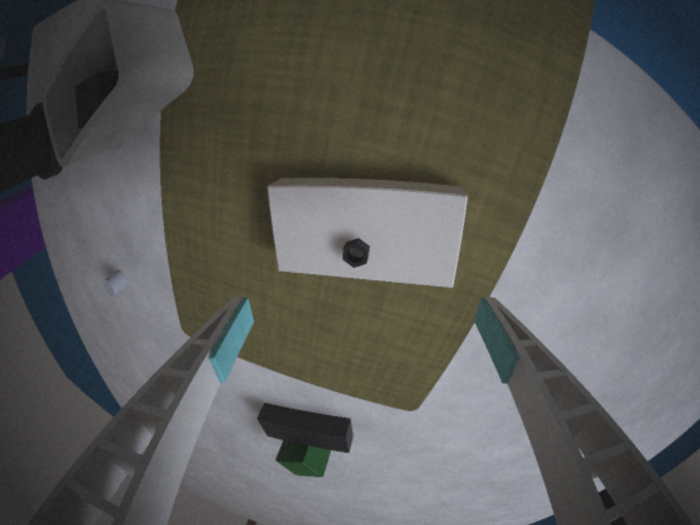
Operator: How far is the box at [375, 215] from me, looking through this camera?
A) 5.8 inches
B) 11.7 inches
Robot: A
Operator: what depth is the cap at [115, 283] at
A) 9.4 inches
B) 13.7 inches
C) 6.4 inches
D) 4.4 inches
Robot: A
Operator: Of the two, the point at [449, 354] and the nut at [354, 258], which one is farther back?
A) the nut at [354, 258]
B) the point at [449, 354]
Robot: B
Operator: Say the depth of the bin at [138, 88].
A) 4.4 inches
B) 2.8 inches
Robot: A
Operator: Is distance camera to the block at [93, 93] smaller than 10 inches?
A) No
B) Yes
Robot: B
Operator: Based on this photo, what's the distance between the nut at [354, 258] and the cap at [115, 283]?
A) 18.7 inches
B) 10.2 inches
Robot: B
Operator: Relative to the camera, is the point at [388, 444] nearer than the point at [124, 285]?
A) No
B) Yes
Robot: A
